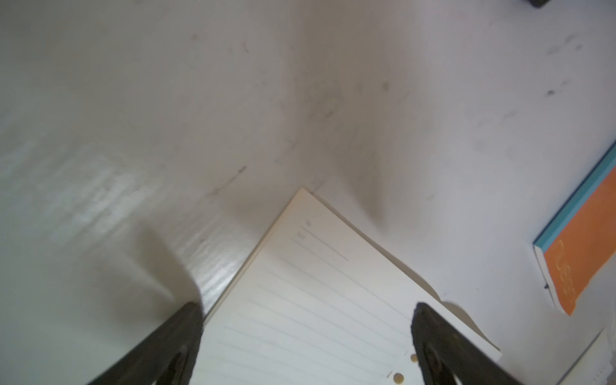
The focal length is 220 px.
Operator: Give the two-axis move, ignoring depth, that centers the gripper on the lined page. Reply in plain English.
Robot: Move 0.1 centimeters right and 3.1 centimeters down to align with the lined page.
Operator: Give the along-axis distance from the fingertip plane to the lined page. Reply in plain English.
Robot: It's 1.7 centimeters.
